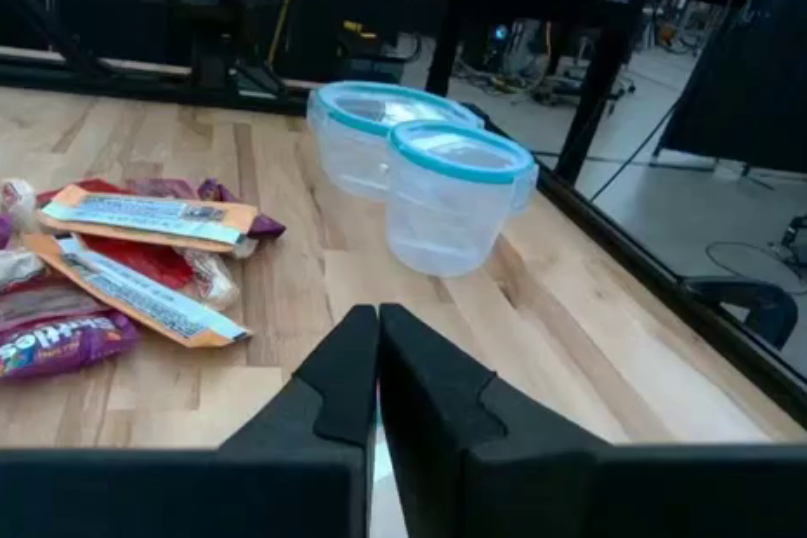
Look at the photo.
Operator: How far off is the candy at 72,268 from whoever took this picture? A rough figure will do. Don't use digits.
Robot: thirty-five centimetres
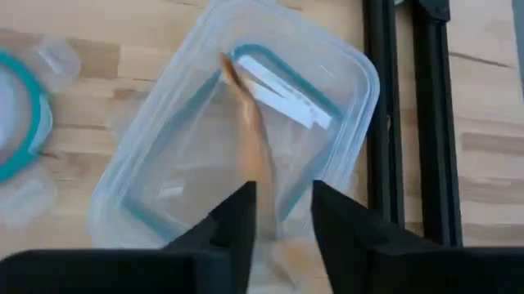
Operator: How far off is the black frame rail at 385,106 from whoever took this picture? A rough figure will do. Don't use digits.
Robot: twenty-three centimetres
